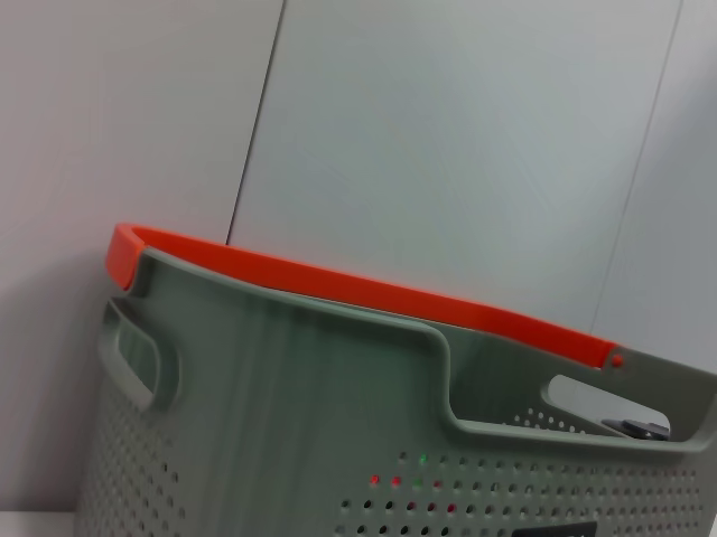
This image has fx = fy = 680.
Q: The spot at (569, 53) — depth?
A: approximately 621 mm
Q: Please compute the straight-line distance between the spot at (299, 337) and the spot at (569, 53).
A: approximately 486 mm
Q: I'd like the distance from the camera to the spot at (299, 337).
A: approximately 247 mm
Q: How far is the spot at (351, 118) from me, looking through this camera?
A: approximately 529 mm
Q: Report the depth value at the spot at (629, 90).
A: approximately 665 mm
